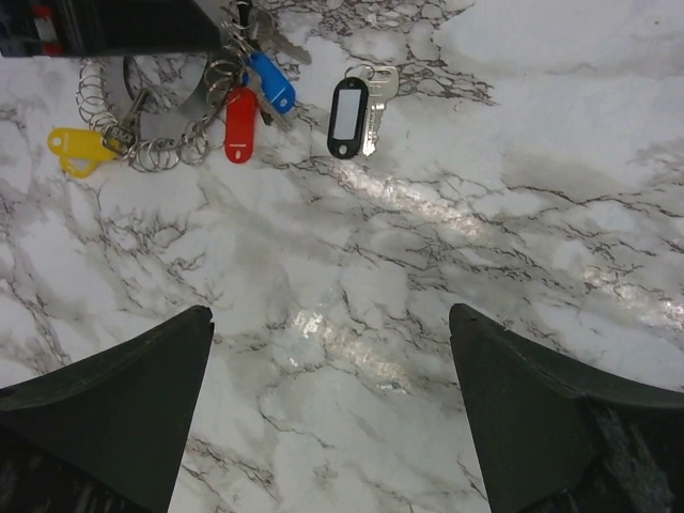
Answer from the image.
Q: L/R offset to the yellow-tagged key at pixel column 75, row 144 from the tips (mm)?
A: left by 189
Q: Report fingertip-to-blue-tagged key at pixel column 279, row 91 range. Answer in mm. Just the number.
A: 175
Q: How far should you strafe to line up with the red-tagged key at pixel column 243, row 106 (mm)?
A: left by 59
Q: Range to the red-tagged key at pixel column 243, row 106 (mm)? Just the number.
A: 274
